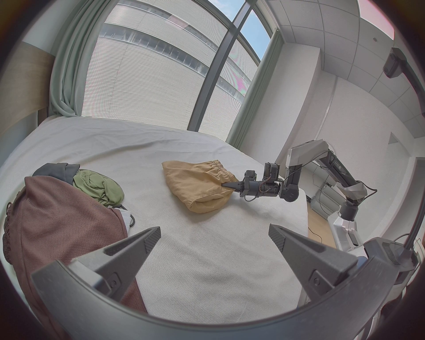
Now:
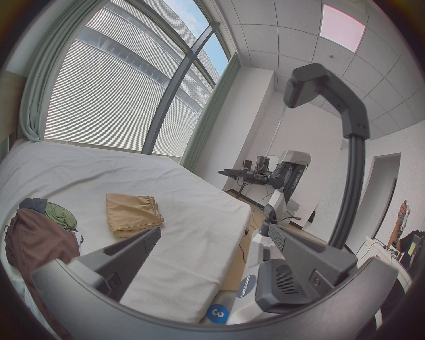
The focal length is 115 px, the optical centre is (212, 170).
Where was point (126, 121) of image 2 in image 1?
[172, 97]
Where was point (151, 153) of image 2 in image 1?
[197, 132]
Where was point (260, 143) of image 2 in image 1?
[309, 126]
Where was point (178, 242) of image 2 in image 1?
[260, 223]
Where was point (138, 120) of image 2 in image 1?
[184, 96]
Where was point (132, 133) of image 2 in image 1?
[178, 109]
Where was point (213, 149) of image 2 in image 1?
[260, 130]
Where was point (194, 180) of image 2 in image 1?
[247, 159]
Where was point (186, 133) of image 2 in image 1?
[232, 112]
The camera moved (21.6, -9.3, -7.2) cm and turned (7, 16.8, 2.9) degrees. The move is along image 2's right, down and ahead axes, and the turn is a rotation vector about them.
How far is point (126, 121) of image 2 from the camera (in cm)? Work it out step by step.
Match in image 1: (172, 97)
Lens distortion: too large to triangulate
Depth by eye ≈ 113.3 cm
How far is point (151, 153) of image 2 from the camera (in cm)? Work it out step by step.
Match in image 1: (197, 132)
Lens distortion: too large to triangulate
Depth by eye ≈ 153.5 cm
